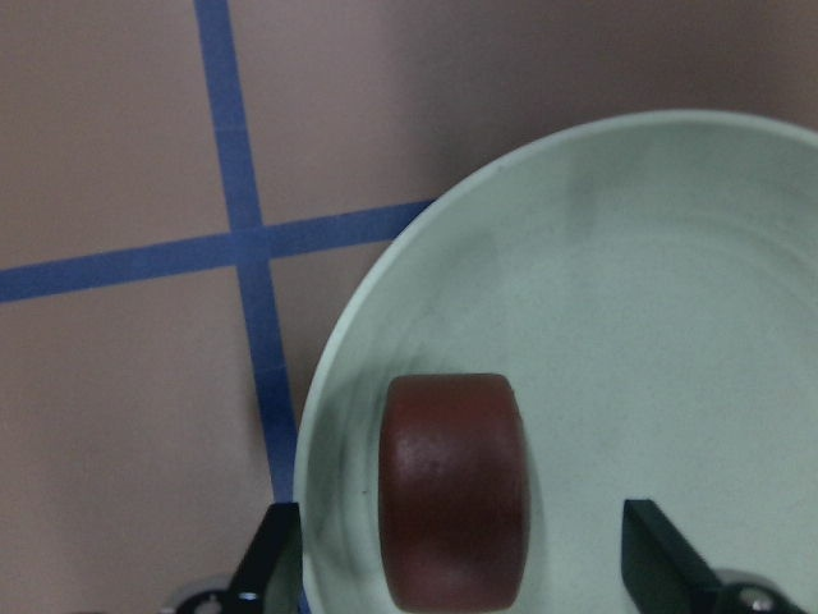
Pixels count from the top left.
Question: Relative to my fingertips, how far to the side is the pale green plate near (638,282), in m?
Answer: 0.054 metres right

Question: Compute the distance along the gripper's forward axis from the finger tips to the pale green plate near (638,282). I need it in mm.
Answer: approximately 19 millimetres

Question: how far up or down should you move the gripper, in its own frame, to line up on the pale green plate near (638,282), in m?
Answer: 0.064 metres up

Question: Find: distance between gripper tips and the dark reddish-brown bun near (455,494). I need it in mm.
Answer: approximately 27 millimetres

